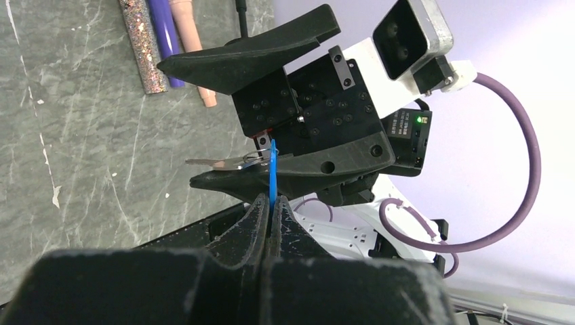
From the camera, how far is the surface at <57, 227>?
42.0 cm
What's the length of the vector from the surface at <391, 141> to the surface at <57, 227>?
46.8 cm
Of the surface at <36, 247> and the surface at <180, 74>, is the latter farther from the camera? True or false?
false
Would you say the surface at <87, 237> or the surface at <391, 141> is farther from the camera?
the surface at <87, 237>
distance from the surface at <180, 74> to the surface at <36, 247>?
39.7 cm
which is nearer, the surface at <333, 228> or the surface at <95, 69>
the surface at <95, 69>
